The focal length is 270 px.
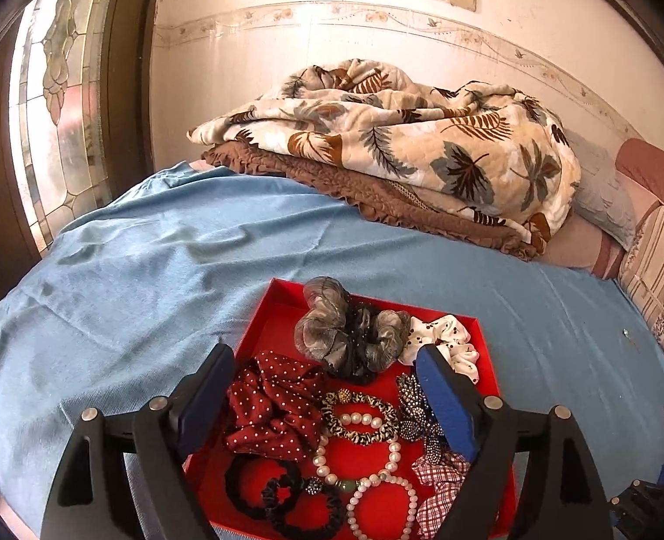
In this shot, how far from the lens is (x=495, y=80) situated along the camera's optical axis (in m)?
0.55

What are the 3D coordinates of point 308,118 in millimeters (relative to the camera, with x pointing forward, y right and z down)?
(518, -50, -333)

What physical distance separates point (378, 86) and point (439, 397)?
2.486 ft

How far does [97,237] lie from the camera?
328 mm

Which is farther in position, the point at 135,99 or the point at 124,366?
the point at 135,99

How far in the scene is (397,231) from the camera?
1.622ft

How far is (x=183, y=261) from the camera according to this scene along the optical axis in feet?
0.99

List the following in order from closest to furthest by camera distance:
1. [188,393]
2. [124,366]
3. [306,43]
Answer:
[188,393] → [124,366] → [306,43]

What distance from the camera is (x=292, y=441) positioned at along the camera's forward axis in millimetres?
153

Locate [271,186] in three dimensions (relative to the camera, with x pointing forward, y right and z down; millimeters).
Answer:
(513, -122, -168)

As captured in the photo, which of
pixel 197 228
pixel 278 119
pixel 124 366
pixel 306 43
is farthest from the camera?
pixel 306 43

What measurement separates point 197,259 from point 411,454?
0.32 metres

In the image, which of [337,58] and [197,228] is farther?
[337,58]

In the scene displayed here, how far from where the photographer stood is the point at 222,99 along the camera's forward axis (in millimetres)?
759

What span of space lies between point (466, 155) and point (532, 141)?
0.19 m

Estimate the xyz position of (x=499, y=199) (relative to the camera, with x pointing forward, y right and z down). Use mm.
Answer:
(444, 332, -140)

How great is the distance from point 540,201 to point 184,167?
0.85 m

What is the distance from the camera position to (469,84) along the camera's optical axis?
0.54 metres

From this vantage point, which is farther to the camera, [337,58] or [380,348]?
[337,58]

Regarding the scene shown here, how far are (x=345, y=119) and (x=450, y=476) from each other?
0.59 meters

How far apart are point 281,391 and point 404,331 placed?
0.410 feet

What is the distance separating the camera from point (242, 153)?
0.58m

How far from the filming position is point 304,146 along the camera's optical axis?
47.8 centimetres
